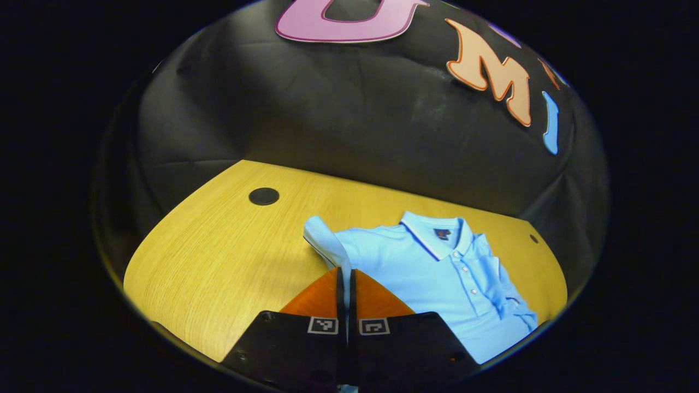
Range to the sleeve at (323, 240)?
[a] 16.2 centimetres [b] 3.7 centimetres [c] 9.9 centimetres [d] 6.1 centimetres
a

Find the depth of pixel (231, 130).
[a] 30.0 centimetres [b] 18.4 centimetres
a

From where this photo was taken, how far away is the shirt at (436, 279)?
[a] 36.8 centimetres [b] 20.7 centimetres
b

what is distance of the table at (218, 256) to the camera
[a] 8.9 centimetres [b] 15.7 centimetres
b

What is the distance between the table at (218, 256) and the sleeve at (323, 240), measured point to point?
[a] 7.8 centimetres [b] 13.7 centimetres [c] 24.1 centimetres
b

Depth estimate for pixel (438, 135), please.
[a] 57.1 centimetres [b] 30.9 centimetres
b

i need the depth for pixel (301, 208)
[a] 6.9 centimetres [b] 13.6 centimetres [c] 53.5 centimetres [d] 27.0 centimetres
d

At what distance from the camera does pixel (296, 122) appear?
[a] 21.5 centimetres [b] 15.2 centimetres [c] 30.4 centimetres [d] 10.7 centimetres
c

